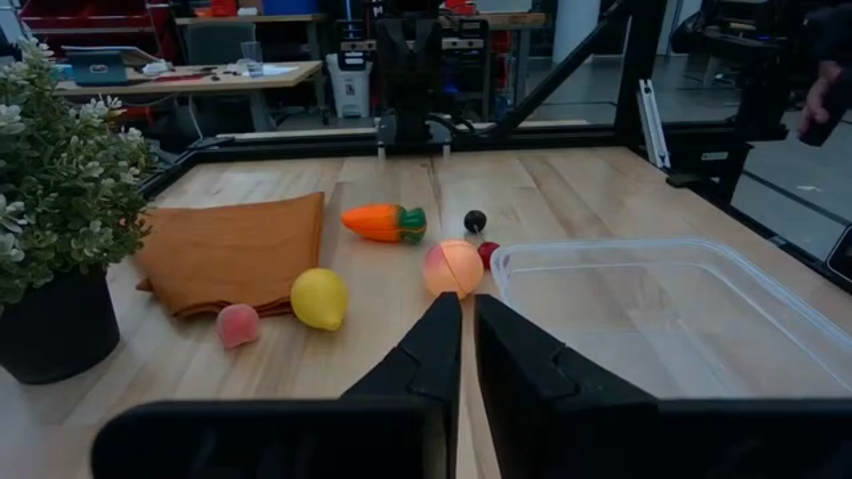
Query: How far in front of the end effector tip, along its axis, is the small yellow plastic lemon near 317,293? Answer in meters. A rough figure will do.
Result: 0.20 m along the approach axis.
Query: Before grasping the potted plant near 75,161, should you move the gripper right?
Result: nope
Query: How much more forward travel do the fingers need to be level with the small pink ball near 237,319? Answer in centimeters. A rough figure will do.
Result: 19 cm.
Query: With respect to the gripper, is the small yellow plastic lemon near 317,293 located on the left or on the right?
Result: Hmm, left.
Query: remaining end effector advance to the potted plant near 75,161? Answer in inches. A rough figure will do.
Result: 6 in in the pointing direction.
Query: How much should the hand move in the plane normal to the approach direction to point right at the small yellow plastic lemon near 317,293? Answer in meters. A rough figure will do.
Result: The gripper should go 0.10 m left and 0.09 m down.
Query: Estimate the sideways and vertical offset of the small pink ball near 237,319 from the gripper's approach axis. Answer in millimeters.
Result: In the tool frame, pointing the fingers straight at the small pink ball near 237,319 calls for a shift of 155 mm left and 109 mm down.
